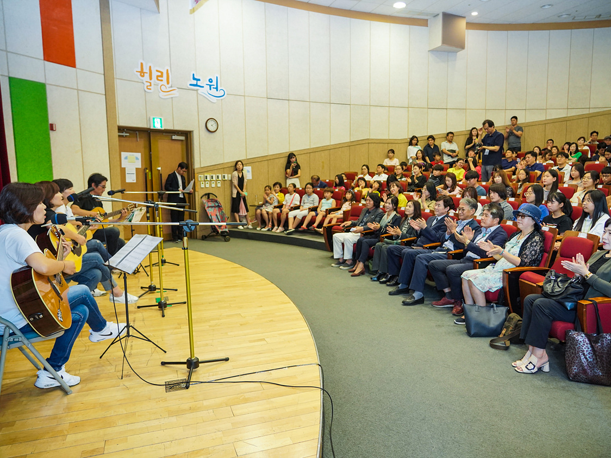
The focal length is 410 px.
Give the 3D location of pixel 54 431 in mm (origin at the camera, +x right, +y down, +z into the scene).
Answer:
(-1136, 919, 1909)

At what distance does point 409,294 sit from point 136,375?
283 cm

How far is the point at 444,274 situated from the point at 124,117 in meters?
5.85

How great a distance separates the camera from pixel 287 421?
1966 mm

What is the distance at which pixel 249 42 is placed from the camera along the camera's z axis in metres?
8.21

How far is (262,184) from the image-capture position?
28.7ft

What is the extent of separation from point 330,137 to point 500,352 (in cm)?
718

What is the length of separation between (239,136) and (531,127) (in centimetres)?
720

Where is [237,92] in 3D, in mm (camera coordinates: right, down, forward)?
(-1344, -2697, 8206)

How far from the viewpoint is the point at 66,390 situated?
2233mm

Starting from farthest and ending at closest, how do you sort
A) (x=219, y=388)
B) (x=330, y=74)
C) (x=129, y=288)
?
(x=330, y=74) → (x=129, y=288) → (x=219, y=388)

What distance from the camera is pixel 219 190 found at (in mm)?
8186

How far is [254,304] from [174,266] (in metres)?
1.89

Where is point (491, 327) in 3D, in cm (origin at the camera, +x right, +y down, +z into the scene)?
(145, 77, 317)

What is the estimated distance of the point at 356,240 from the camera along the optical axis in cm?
542

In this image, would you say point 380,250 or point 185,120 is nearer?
point 380,250

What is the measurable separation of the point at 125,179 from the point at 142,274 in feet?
10.0

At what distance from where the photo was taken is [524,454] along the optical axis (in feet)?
6.06

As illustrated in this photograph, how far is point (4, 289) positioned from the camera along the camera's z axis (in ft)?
6.76

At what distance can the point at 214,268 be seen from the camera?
5055 mm

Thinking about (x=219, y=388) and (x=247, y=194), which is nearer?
(x=219, y=388)

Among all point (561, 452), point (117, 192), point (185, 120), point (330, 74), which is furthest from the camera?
point (330, 74)

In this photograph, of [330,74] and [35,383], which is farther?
[330,74]
